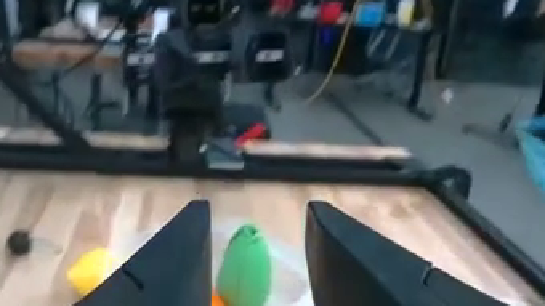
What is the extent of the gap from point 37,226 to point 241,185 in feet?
0.951

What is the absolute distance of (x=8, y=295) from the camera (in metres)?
0.456

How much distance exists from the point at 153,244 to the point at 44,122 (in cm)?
68.3

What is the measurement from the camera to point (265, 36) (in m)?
0.579

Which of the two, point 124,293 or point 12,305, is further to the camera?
point 12,305

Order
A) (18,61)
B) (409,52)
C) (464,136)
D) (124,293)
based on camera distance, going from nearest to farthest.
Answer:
(124,293) → (18,61) → (464,136) → (409,52)

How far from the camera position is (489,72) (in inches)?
188.08

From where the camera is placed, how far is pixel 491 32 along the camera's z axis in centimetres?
466.2

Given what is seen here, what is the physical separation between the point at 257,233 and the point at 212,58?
0.218 metres

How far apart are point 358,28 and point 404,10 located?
388mm

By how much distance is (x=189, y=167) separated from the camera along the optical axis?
757mm

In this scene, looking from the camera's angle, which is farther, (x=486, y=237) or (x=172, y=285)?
(x=486, y=237)

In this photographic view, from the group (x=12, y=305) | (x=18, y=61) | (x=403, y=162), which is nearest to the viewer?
(x=12, y=305)

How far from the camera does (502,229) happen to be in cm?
68.2

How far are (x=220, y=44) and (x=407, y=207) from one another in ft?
1.174

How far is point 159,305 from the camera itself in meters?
0.065

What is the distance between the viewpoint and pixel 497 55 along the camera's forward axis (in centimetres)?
472.3

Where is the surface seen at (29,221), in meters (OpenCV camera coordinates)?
(-0.281, 0.080, 0.583)

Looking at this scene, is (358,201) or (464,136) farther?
(464,136)

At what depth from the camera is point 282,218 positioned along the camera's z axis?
26.49 inches

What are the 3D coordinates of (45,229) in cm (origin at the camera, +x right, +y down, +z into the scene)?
(-25.5, 8.7, 56.9)

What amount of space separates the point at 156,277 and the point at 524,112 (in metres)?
5.074

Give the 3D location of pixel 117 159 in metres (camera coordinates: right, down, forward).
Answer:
(-0.225, 0.009, 0.743)
